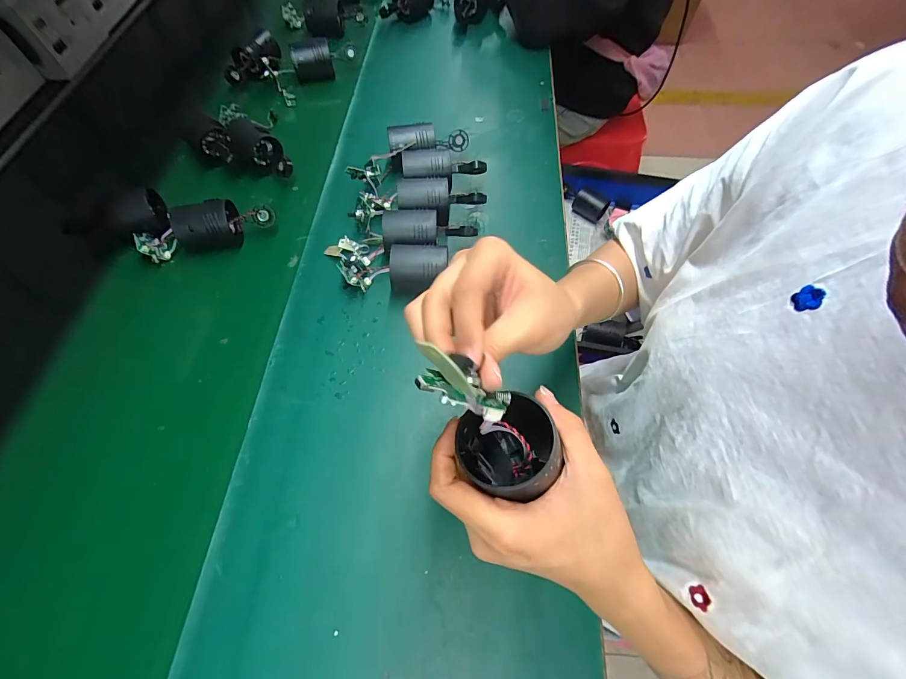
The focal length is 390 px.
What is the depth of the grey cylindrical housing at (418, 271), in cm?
46.0
